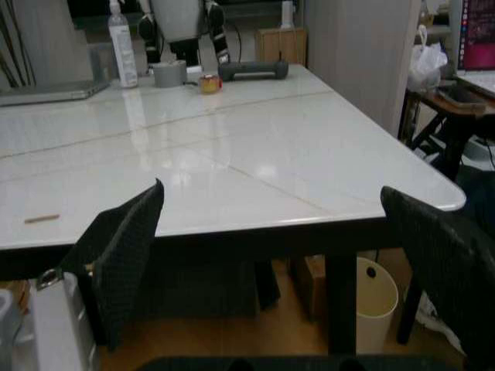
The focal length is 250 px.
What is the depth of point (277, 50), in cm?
223.3
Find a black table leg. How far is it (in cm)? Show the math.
Pixel: (339, 267)
Edge pixels: (328, 304), (355, 304)
Apparent size = 355 − 328 = 27 px
True size ≈ 4.2 cm
Distance from the camera = focal length × true size / apparent size = 250 × 4.2 / 27 = 38.9 cm
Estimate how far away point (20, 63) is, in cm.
235.1
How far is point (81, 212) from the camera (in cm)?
30.3
